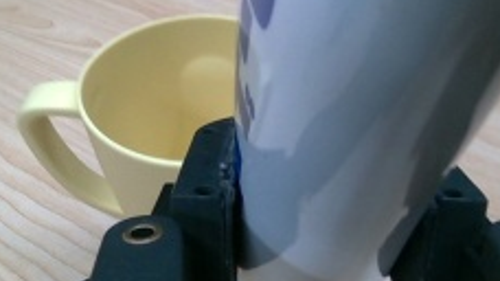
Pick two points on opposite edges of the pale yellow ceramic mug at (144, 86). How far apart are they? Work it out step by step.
Real size ≈ 9.9 cm
Edges: (61, 184), (205, 16)
Size in pixels = √((205 - 61)² + (184 - 16)²) = 221 px
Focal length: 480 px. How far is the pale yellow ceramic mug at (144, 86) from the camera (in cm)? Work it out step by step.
Depth = focal length × real size / size in pixels = 480 × 9.9 / 221 = 21.5 cm
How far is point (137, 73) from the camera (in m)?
0.20
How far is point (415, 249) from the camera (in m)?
0.08
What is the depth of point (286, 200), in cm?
7.2
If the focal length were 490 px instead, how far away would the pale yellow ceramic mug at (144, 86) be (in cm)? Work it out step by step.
Depth = focal length × real size / size in pixels = 490 × 9.9 / 221 = 22.0 cm
